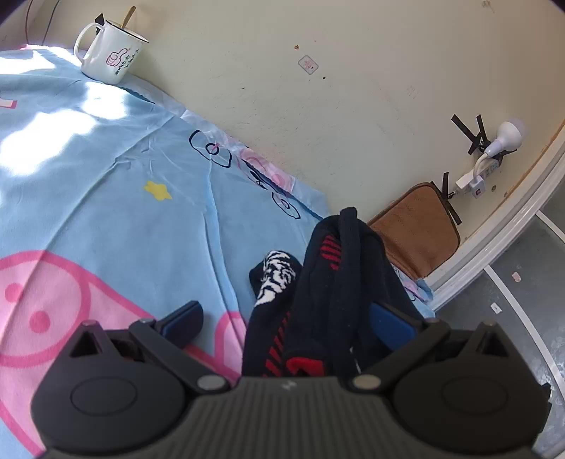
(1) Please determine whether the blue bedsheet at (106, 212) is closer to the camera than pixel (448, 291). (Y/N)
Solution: Y
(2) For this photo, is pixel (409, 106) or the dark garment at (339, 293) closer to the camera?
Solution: Should be the dark garment at (339, 293).
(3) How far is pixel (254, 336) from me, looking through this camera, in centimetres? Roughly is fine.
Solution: 14cm from the camera.
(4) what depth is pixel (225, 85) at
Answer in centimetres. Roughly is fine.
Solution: Approximately 39cm.
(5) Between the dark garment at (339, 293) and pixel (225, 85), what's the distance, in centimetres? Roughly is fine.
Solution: Estimated: 41cm.
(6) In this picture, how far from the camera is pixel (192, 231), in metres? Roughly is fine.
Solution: Roughly 0.20m from the viewpoint.
